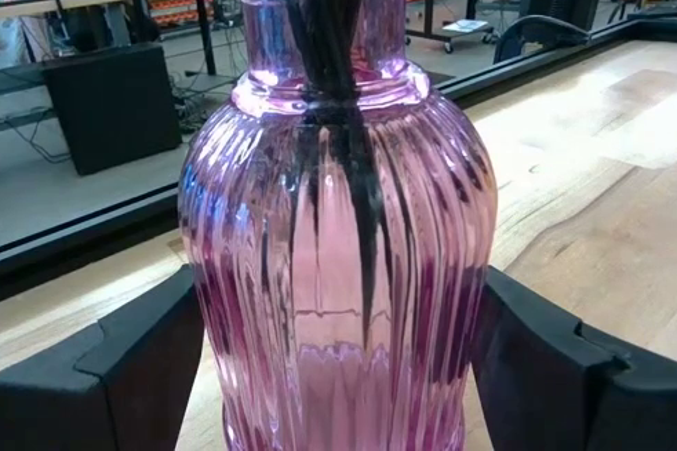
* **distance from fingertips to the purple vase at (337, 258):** 1.4 in
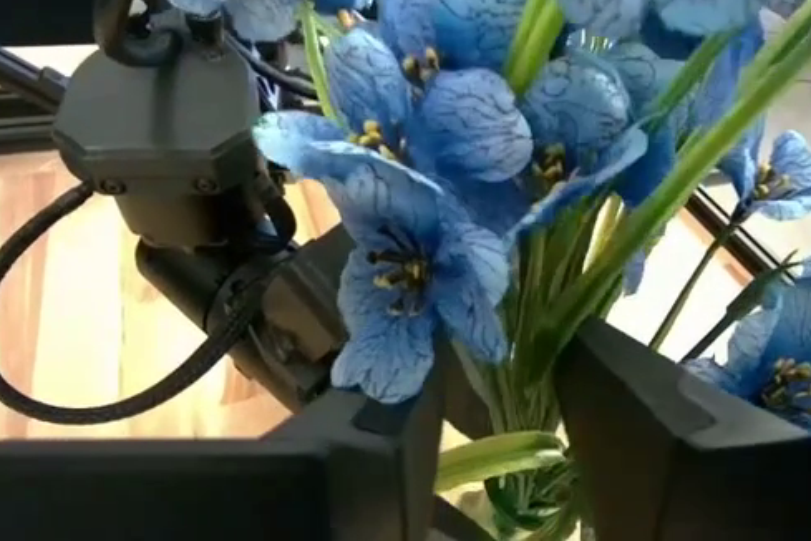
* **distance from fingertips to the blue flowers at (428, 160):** 1.7 in
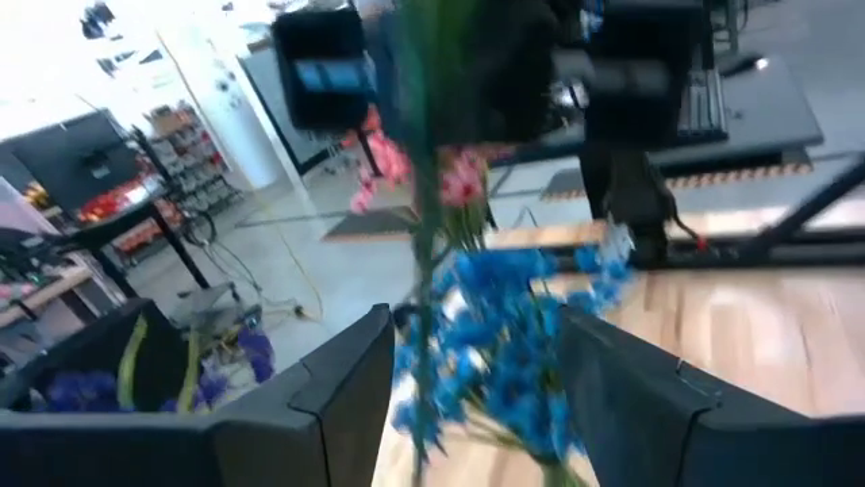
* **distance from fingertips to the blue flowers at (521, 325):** 6.7 in
